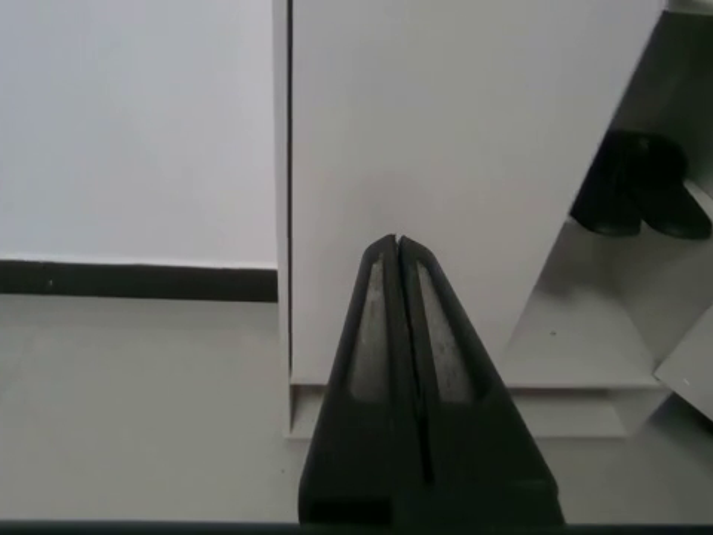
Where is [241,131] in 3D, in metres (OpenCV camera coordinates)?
(-0.134, -0.159, 0.568)

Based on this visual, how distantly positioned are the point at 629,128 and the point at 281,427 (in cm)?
55.8

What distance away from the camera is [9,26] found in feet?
1.611

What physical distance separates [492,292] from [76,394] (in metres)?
0.520

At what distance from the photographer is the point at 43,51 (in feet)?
1.660

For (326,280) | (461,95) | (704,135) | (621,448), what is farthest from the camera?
(621,448)

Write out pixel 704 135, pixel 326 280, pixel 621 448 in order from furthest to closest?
pixel 621 448, pixel 704 135, pixel 326 280

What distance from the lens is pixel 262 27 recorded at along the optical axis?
19.53 inches

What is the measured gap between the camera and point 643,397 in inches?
23.31

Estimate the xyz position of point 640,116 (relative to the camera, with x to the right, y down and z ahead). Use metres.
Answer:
(0.341, -0.181, 0.578)

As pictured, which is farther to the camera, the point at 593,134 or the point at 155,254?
the point at 155,254

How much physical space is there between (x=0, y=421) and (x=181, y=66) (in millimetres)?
467

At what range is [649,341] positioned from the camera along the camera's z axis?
0.578 m

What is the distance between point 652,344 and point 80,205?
0.730m

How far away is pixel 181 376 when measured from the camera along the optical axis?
63.2cm

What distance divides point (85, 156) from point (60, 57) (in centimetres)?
11.4

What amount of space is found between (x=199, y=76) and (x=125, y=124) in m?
0.109

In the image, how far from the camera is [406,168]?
0.333m

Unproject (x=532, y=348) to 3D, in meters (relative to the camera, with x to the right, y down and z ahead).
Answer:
(0.208, 0.095, 0.572)

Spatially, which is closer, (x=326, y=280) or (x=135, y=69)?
(x=326, y=280)

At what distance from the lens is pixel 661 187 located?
47.7 centimetres

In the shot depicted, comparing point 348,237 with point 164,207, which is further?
point 164,207

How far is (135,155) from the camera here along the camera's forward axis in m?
0.583
